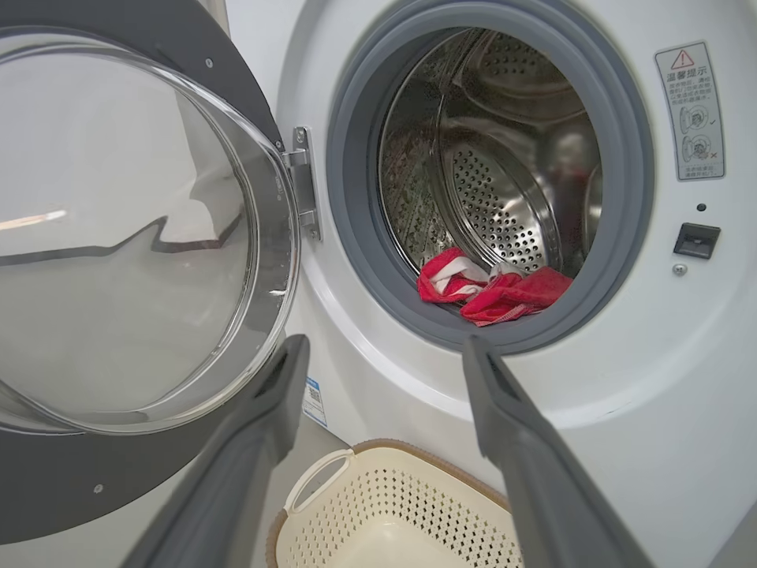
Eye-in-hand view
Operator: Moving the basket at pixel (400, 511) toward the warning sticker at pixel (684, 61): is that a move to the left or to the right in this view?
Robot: right
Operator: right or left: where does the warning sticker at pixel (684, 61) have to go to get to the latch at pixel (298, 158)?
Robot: left
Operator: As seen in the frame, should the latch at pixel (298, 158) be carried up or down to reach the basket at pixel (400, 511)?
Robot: down
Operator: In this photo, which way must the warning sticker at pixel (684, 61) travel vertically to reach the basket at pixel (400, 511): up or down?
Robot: down
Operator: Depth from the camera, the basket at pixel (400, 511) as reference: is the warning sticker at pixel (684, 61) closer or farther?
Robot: closer
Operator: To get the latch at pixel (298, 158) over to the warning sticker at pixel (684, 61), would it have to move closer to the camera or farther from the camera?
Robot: closer
